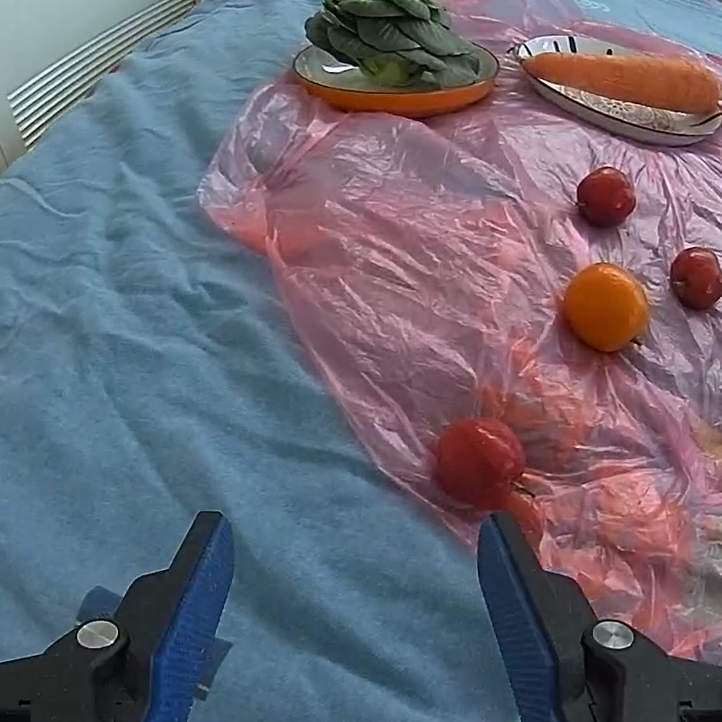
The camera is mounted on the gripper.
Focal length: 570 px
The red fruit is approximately 1.4 inches in width.
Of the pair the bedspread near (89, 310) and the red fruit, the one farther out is the bedspread.
